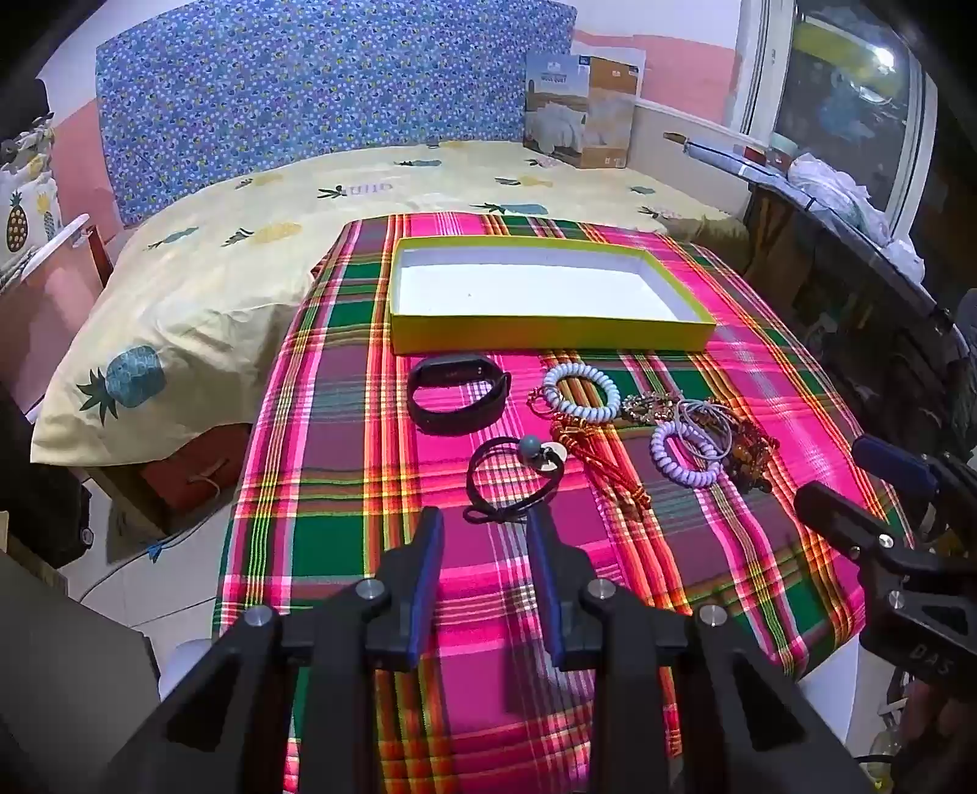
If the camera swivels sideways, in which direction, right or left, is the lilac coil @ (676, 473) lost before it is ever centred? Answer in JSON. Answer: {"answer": "left"}
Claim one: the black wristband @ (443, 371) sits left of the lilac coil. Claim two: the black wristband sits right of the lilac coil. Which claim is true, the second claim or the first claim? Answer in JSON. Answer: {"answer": "the first claim"}
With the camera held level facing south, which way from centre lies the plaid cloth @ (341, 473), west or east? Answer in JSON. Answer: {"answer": "east"}
